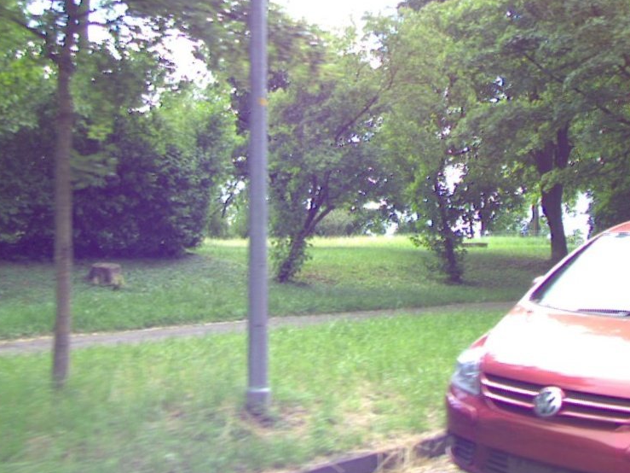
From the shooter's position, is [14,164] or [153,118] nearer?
[14,164]

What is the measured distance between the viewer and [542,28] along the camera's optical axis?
10.7 meters

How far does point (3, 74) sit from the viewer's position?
1343 centimetres

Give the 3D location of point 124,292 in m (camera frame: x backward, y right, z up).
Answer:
(-13.91, -3.20, -0.89)

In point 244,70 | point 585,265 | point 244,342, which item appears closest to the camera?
point 585,265

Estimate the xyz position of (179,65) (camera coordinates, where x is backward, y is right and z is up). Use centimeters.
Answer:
(-722, -118, 143)

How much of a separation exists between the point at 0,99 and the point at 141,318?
472 cm

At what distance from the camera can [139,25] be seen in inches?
285

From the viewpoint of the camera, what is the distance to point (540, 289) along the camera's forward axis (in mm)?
5393

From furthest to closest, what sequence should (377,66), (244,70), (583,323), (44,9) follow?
(377,66) → (244,70) → (44,9) → (583,323)

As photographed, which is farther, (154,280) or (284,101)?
(284,101)

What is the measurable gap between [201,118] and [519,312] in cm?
1525

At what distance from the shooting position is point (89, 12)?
6.08 m

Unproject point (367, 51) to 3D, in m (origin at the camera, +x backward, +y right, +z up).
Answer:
(-17.66, 1.07, 3.69)

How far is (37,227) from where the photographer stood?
1551 centimetres

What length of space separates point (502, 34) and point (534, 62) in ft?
2.05

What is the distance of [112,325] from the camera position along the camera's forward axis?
11782 millimetres

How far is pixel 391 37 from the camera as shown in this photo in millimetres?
16244

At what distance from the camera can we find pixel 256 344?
8351 millimetres

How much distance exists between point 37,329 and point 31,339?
1.87 ft

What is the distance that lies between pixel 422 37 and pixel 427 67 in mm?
620

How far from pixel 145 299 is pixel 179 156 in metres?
4.94

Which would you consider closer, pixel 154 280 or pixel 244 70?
pixel 244 70
